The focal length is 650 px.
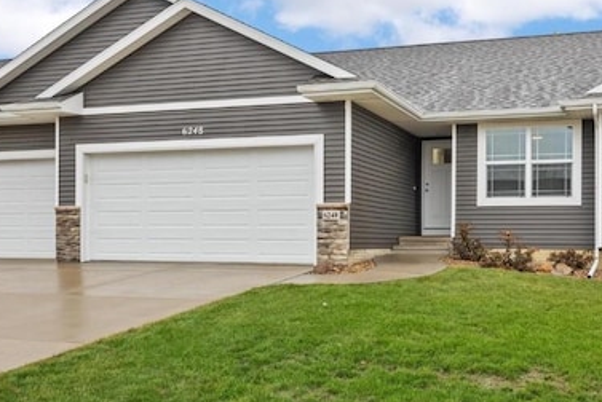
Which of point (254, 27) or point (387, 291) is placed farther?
point (254, 27)

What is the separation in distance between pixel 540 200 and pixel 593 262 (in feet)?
5.68

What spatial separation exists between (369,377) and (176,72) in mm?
10224

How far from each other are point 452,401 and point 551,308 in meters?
3.65

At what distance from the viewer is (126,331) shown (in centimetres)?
739

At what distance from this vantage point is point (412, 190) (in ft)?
53.7

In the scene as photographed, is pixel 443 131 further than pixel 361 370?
Yes

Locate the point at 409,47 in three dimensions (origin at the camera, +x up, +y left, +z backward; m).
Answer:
(4.56, -3.25, -19.50)

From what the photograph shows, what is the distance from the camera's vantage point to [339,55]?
20.3 meters

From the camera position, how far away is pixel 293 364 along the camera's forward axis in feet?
18.6

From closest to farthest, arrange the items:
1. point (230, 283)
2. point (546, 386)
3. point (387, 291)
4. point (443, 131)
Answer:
point (546, 386) < point (387, 291) < point (230, 283) < point (443, 131)

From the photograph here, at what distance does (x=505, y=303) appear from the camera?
7.85 meters

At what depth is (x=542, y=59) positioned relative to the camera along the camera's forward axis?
16.0m

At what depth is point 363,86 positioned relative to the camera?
1187 cm

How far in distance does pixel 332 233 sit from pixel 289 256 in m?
1.19

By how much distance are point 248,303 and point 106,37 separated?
10.0 metres

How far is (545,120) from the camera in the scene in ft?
43.9

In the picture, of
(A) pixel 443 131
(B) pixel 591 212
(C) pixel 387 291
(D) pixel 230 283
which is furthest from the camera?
(A) pixel 443 131

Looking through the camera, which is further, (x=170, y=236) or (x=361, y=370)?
(x=170, y=236)

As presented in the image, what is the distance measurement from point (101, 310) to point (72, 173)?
22.6 feet

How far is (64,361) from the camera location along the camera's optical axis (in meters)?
6.27

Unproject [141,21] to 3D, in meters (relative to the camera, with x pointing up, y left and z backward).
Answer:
(4.10, 3.60, -15.97)

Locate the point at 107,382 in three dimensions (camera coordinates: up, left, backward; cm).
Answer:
(-151, 159, -559)
